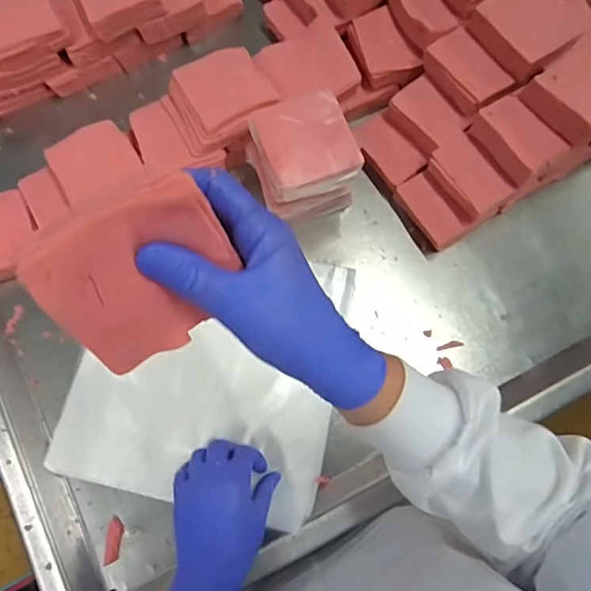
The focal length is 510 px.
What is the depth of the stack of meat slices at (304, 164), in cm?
56.7
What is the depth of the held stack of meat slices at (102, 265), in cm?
25.9
